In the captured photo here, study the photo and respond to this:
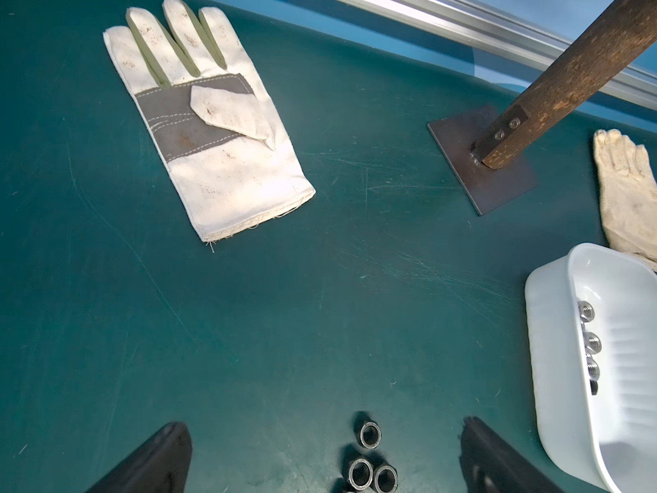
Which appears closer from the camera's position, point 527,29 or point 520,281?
point 520,281

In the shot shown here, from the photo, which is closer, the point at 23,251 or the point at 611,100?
the point at 23,251

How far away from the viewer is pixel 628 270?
0.340 metres

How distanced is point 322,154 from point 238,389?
241mm

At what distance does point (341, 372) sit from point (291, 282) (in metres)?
0.092

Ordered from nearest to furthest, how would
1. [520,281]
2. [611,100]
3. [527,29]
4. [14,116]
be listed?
[14,116], [520,281], [527,29], [611,100]

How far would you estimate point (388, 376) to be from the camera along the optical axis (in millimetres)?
266

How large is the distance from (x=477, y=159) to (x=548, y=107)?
92 millimetres

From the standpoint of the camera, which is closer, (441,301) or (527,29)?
(441,301)

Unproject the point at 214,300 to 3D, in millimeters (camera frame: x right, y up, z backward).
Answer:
(-101, -46, -242)

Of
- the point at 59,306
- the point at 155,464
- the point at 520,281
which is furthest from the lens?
the point at 520,281

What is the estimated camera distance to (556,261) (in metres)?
0.317

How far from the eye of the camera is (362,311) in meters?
0.278

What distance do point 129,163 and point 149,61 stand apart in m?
0.110

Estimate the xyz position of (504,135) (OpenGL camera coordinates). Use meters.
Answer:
(0.215, 0.125, -0.346)

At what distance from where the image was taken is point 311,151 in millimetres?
318

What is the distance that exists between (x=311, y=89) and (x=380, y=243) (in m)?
0.196

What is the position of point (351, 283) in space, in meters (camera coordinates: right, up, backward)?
(0.023, -0.037, -0.283)

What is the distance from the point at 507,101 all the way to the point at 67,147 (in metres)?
0.570

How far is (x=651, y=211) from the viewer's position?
463 mm

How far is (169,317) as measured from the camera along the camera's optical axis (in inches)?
8.98

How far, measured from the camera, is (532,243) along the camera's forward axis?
1.230 feet

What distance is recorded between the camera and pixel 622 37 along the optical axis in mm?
253
